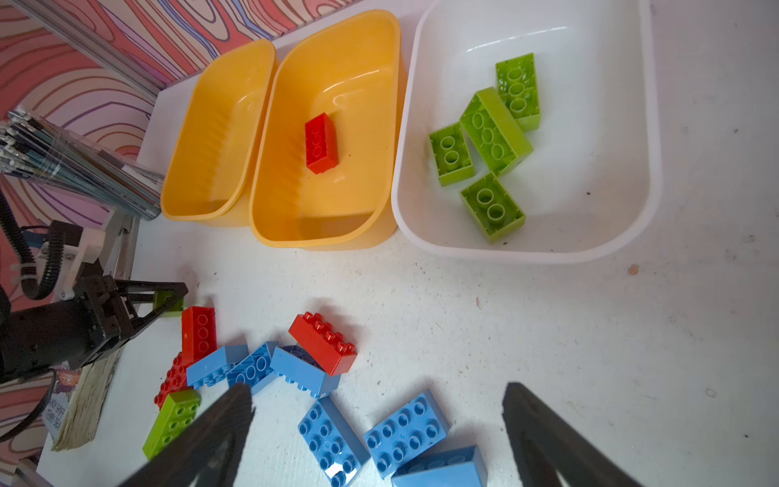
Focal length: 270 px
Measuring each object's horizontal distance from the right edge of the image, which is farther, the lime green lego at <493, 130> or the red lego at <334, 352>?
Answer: the red lego
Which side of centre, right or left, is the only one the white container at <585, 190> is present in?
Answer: right
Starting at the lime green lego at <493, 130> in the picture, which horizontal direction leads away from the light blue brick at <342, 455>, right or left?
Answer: right
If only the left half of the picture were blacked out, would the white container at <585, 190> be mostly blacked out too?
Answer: no
